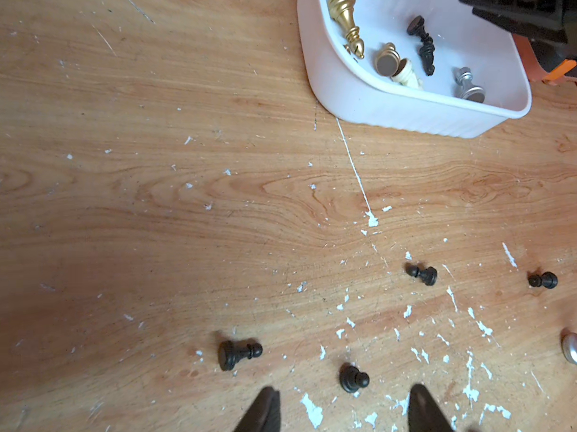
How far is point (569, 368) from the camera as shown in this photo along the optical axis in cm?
28.0

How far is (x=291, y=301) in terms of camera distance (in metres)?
0.218

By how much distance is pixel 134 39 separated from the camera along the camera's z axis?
24.5cm

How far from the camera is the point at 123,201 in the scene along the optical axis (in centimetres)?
20.8

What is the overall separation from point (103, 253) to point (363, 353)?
17.5 cm

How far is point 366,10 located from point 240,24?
0.146 m

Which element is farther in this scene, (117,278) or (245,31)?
(245,31)

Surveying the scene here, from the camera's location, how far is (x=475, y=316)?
0.863ft

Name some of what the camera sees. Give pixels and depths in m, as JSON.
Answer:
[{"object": "black pawn", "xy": [353, 378], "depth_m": 0.200}]

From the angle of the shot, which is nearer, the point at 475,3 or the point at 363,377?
the point at 363,377

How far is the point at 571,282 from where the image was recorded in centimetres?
32.3

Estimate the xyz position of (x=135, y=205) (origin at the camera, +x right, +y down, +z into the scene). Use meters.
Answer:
(-0.089, -0.006, 0.209)

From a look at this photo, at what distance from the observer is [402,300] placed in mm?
245

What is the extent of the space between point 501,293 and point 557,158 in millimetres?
259

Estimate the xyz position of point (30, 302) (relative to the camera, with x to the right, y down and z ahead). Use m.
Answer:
(-0.125, 0.040, 0.180)

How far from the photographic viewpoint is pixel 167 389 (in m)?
0.183

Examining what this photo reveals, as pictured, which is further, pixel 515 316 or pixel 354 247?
pixel 515 316

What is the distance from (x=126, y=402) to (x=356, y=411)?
0.136 meters
